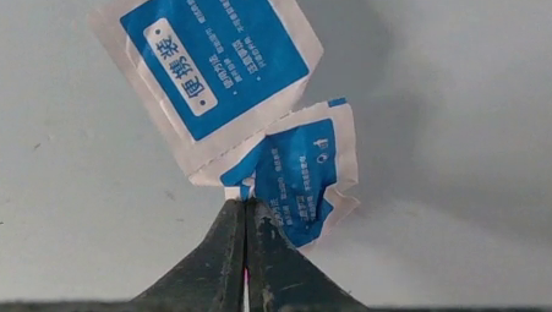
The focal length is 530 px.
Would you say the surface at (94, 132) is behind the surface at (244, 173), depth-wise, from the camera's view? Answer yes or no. Yes.
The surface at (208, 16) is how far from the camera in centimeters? 13.3
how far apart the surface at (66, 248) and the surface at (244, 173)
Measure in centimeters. 7.8
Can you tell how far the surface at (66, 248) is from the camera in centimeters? 17.9
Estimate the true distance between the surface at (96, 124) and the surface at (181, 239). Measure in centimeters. 4.8
